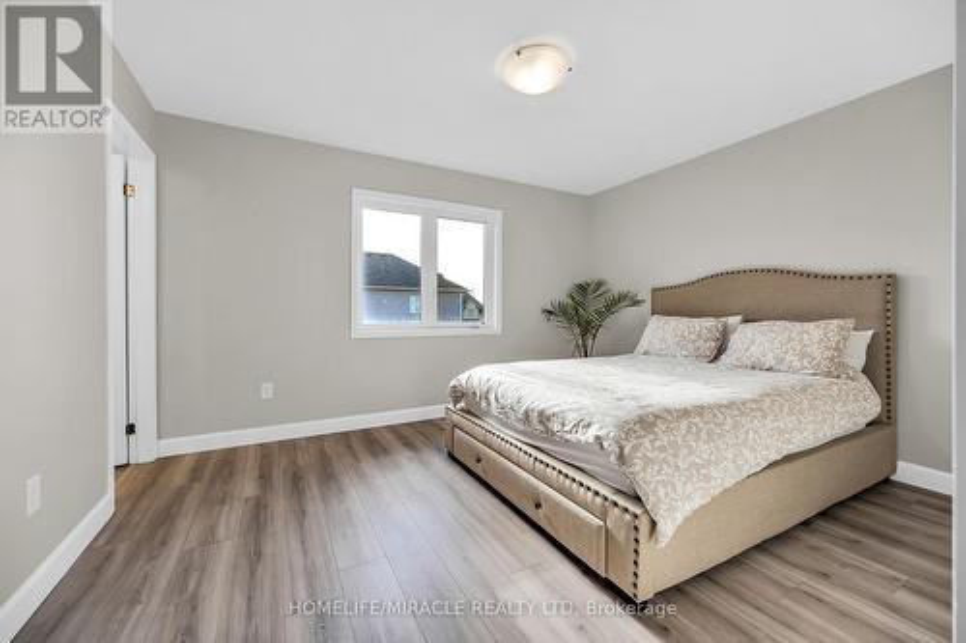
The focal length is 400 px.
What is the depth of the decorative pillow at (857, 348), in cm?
248.6
